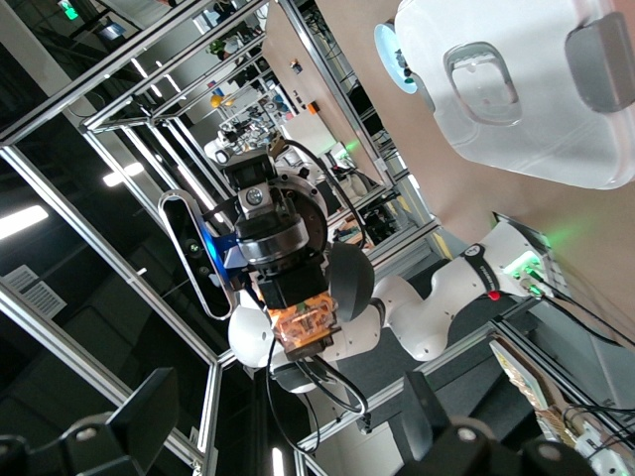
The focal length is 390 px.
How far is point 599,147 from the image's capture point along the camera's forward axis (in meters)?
0.31

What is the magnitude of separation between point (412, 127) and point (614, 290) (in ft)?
2.37

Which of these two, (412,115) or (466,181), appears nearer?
(466,181)

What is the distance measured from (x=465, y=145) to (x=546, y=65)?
223 millimetres

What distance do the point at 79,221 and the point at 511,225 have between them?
143.9 cm

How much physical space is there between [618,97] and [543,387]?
1.76 m

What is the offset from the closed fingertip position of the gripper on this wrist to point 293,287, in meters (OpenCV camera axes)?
(-0.014, -0.016, 0.187)

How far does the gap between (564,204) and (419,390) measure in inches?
28.20

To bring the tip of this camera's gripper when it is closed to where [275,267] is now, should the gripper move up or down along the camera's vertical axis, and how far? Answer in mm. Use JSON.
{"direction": "up", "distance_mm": 36}

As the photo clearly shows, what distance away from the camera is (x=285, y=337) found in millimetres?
367

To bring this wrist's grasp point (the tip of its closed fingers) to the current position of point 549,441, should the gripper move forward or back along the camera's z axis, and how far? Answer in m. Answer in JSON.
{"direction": "back", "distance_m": 0.065}

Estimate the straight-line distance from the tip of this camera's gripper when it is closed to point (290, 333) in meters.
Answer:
0.20

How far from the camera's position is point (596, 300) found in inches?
31.55

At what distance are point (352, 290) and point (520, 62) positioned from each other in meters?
0.33

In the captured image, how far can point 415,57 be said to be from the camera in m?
0.51

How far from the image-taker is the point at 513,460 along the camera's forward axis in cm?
10.1

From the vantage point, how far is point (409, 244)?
173.1cm

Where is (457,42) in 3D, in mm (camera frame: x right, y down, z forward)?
(147, -211, 407)

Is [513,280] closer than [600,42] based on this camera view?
No

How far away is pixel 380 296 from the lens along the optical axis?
96.1 centimetres

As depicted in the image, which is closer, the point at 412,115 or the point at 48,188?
the point at 412,115

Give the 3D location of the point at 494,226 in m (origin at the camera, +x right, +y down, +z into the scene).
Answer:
(0.493, -0.037, 1.080)

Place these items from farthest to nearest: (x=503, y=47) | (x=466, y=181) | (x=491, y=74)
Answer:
(x=466, y=181)
(x=491, y=74)
(x=503, y=47)

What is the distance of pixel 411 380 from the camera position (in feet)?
0.45

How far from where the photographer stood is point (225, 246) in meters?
0.35

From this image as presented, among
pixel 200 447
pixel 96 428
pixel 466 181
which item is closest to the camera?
pixel 96 428

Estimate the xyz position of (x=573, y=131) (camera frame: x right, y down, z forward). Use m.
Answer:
(0.219, -0.094, 0.328)
